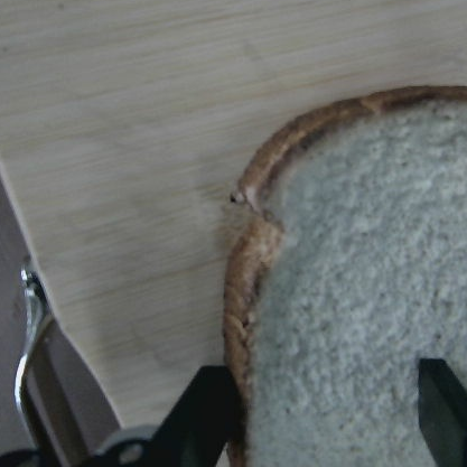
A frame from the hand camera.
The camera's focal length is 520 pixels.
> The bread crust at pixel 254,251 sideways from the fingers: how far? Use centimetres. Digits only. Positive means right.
-1.8
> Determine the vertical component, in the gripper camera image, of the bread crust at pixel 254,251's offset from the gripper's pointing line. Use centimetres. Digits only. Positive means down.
-5.0
